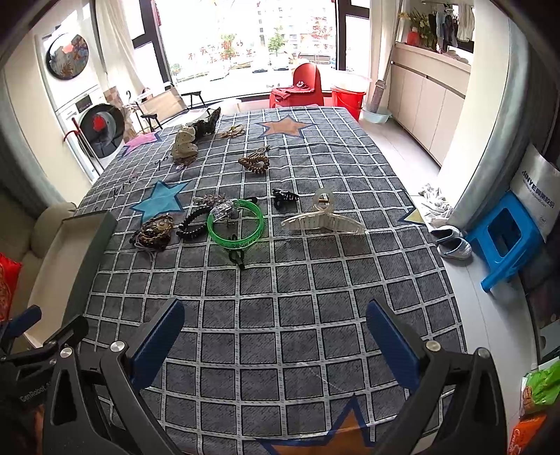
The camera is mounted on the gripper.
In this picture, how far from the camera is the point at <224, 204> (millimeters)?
298 mm
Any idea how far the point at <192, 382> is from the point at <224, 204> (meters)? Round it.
0.23 m
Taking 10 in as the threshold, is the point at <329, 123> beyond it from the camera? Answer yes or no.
Yes
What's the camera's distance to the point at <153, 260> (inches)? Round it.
11 in
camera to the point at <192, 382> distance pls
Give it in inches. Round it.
7 in
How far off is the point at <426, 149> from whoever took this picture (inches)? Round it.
50 in
